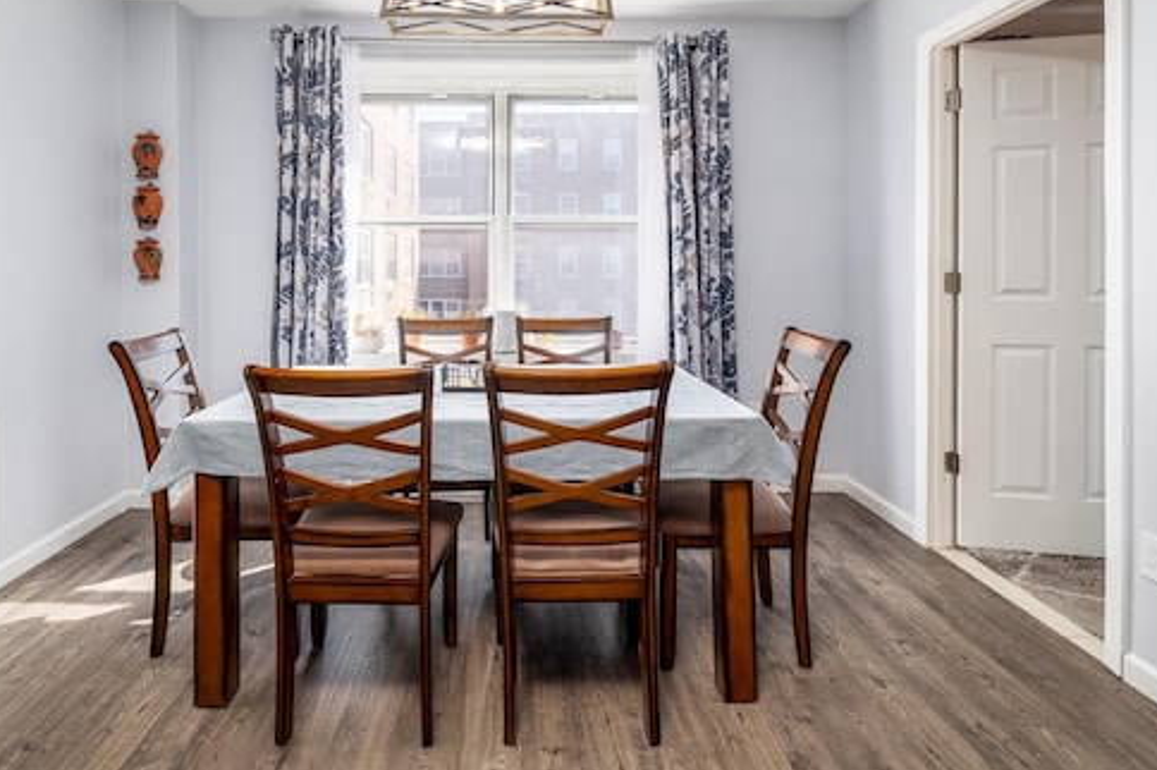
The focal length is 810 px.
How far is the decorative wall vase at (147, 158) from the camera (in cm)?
389.5
